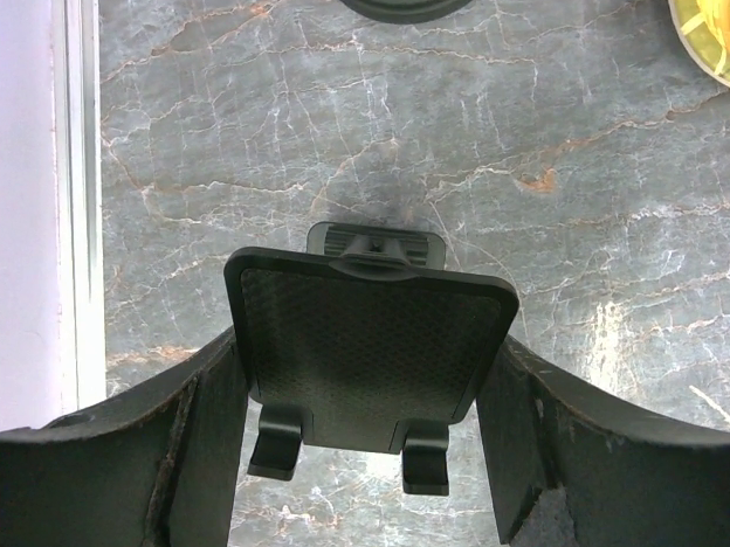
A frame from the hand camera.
[request] Depth order question: does pixel 415,236 come after pixel 174,472 going away from the camera?
[reply] yes
[request] Camera-wise, pixel 594,533 or pixel 355,149, which is closer?
[reply] pixel 594,533
[request] Estimate depth: pixel 342,99.
[reply] 25.3 cm
